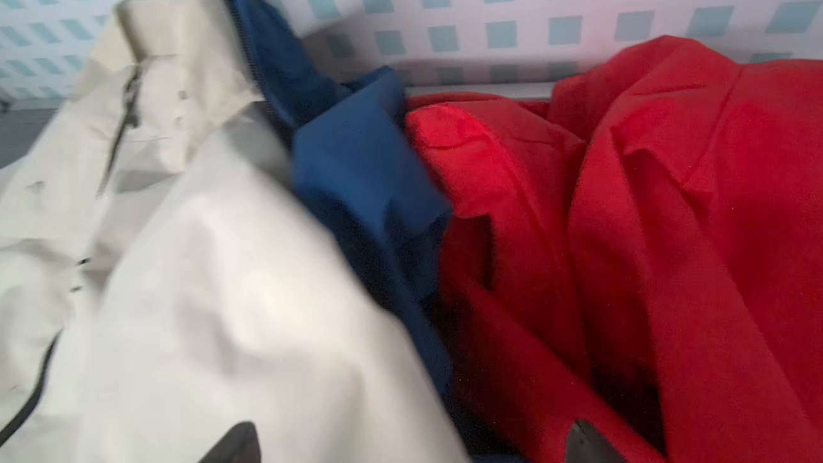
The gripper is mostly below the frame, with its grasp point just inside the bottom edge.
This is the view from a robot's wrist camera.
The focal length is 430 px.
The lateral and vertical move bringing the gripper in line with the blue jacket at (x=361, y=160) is 0.9 inches left and 1.0 inches up.
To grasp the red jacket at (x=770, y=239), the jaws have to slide right.
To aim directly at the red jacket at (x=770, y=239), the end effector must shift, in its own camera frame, up.
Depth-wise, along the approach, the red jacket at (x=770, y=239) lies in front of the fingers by 2.9 inches.
